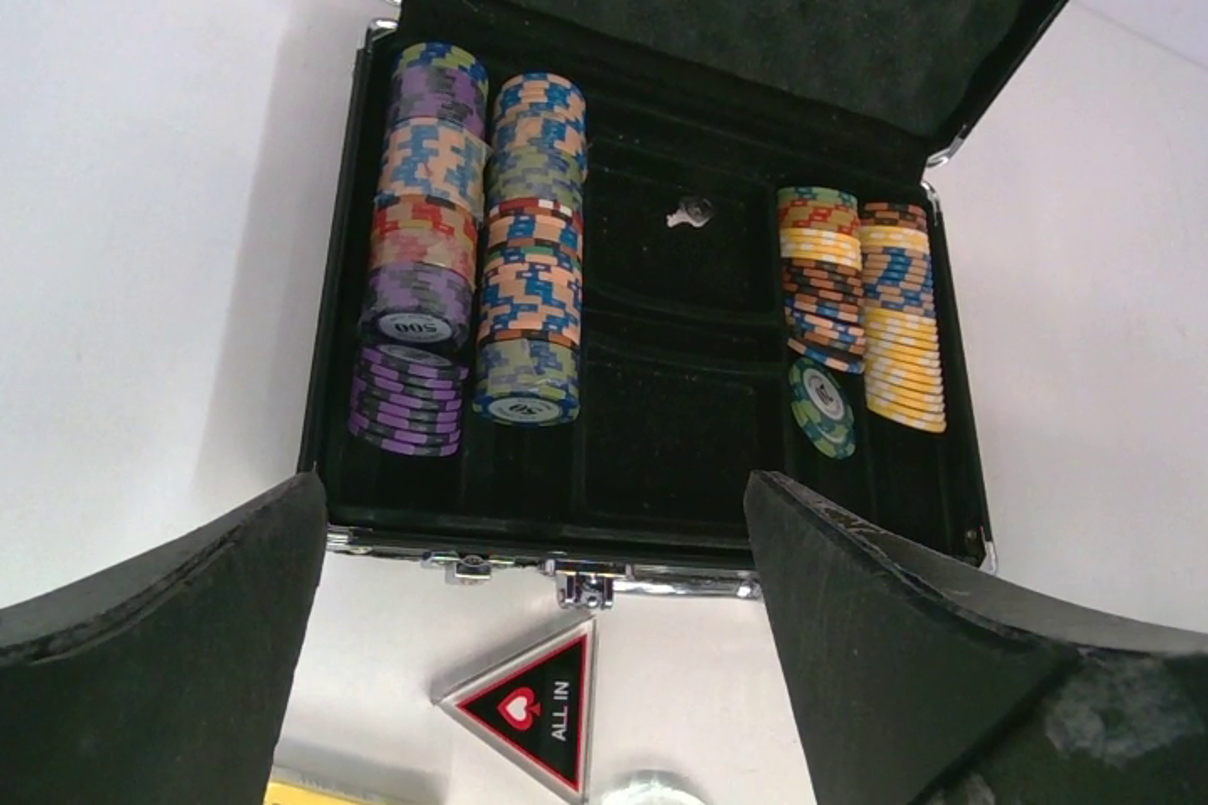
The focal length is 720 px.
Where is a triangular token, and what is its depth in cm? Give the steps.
Position in the image: (522, 705)
Endpoints: (441, 706), (589, 711)
Span in pixels = √((589 − 441)² + (711 − 706)²) = 148 px
Actual span ≈ 5.6 cm
Distance = focal length × actual span / span in pixels = 720 × 5.6 / 148 = 27.2 cm
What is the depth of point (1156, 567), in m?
0.413
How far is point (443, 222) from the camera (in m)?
0.259
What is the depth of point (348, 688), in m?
0.252
